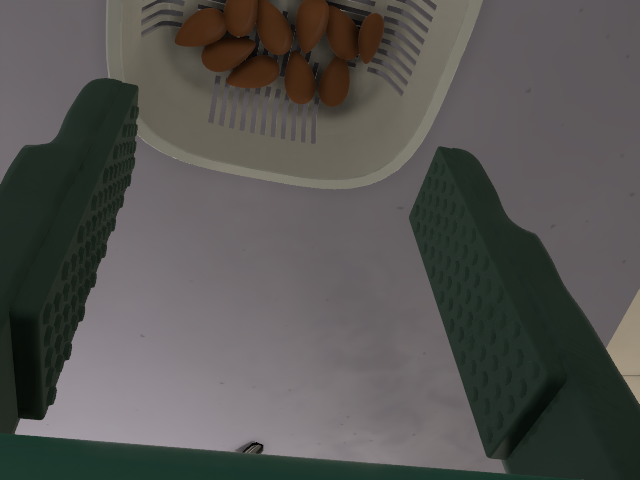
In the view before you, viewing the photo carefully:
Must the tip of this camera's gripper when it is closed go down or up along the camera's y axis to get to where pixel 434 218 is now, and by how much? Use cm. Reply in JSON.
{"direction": "down", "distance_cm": 1.9}

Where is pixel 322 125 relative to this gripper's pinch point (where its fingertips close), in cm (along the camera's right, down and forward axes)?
(0.9, -2.6, 10.8)

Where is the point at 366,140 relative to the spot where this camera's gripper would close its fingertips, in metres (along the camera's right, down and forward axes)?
(0.028, -0.018, 0.098)

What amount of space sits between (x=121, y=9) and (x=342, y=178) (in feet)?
0.319

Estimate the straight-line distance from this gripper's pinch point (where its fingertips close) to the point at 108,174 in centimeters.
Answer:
5.3

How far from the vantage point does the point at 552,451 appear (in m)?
0.086

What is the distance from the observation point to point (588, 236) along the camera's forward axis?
1.031ft

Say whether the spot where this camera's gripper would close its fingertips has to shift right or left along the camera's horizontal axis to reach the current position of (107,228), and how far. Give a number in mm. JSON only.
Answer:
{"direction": "left", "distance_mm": 31}

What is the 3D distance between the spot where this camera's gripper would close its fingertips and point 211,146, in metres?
0.088

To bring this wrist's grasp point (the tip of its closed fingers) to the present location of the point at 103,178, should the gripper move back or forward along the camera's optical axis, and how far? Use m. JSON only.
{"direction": "back", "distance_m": 0.044}

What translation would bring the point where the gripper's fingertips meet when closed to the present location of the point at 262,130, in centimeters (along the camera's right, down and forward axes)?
(-1.7, -2.6, 11.8)

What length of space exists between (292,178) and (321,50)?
5.7 centimetres

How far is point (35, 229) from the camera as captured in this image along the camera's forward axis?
0.081 m

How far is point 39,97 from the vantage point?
246 millimetres

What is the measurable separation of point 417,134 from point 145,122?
0.327ft

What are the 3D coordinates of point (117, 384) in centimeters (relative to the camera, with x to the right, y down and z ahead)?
(-12.6, 9.0, 36.3)

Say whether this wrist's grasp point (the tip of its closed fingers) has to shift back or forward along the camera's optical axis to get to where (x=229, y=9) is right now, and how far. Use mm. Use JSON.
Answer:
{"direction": "forward", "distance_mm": 77}

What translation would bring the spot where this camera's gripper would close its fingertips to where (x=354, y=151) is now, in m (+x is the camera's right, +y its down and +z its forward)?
(0.023, -0.013, 0.096)

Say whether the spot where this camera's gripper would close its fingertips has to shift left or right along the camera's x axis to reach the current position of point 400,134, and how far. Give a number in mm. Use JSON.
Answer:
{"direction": "right", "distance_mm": 40}

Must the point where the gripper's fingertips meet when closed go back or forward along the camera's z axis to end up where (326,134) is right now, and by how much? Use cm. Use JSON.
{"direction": "forward", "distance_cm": 10.5}
